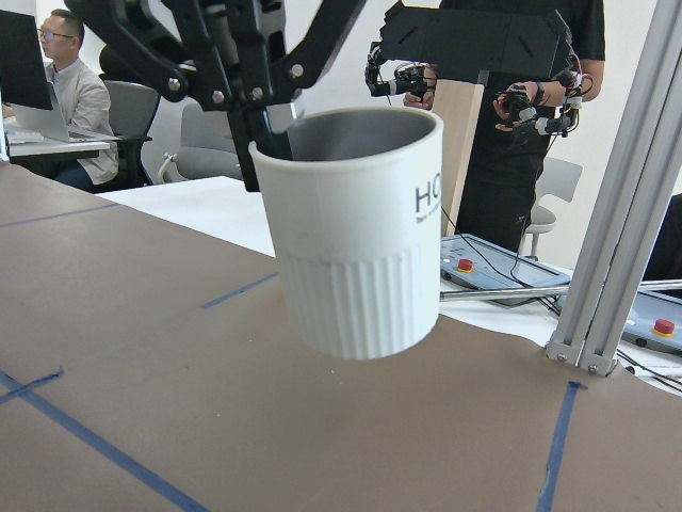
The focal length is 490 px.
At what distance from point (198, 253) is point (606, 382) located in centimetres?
56.1

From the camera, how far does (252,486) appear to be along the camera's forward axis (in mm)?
348

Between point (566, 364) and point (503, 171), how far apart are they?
1.021m

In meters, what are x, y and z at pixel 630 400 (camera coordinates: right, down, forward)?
(0.297, 0.151, 0.507)

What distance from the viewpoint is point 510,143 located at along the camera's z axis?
1432 mm

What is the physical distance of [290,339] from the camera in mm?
541

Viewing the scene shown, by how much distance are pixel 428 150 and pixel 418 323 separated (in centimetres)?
9.5

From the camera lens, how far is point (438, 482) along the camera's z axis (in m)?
0.372

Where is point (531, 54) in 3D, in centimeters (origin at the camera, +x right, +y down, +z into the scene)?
(40.6, -42.8, 105.8)

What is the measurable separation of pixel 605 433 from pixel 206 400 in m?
0.363

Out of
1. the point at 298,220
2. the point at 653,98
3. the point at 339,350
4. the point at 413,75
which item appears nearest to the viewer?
the point at 298,220

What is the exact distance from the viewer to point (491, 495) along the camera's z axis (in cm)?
36.6

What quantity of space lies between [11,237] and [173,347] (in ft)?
1.278

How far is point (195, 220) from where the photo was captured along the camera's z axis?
3.947ft

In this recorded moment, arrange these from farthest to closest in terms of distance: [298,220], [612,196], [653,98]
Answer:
[612,196]
[653,98]
[298,220]

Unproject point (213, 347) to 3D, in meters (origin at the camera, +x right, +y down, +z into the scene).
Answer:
(-0.133, 0.096, 0.509)

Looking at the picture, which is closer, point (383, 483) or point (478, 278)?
point (383, 483)

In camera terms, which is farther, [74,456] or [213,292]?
[213,292]

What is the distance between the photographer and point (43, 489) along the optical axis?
0.325m

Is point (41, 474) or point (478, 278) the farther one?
point (478, 278)

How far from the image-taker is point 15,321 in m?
0.507

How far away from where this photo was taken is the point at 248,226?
1214 mm

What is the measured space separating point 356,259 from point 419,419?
249 millimetres
